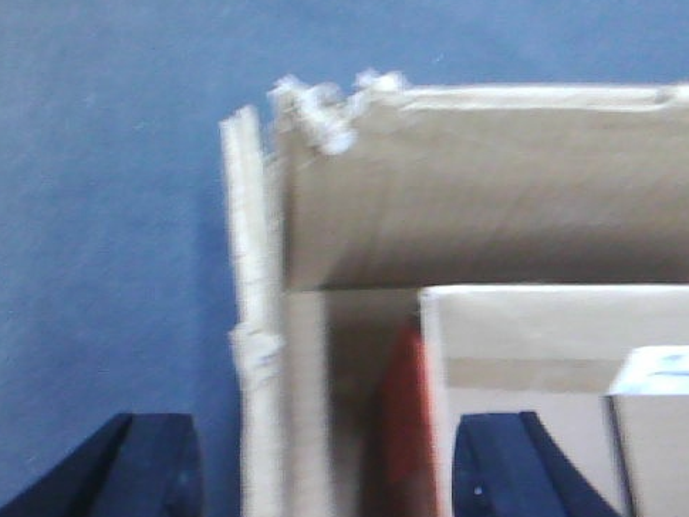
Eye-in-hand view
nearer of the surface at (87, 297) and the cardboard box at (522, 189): The cardboard box at (522, 189).
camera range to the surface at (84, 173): 42.1 cm.
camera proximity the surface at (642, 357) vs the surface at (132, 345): The surface at (642, 357).
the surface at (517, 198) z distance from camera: 29.9 cm.
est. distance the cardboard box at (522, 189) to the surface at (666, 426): 16.4 cm.
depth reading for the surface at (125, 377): 37.2 cm.
